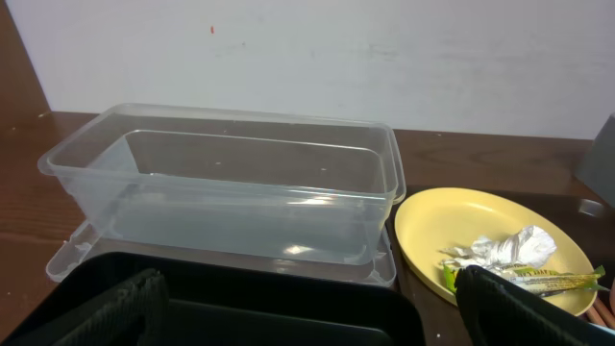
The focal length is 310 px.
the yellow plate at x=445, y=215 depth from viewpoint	37.7 cm
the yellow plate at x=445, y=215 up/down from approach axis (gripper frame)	13.9 cm down
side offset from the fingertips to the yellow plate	16.4 cm to the right
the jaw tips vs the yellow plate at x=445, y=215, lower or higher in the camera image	lower
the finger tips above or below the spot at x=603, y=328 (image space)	above
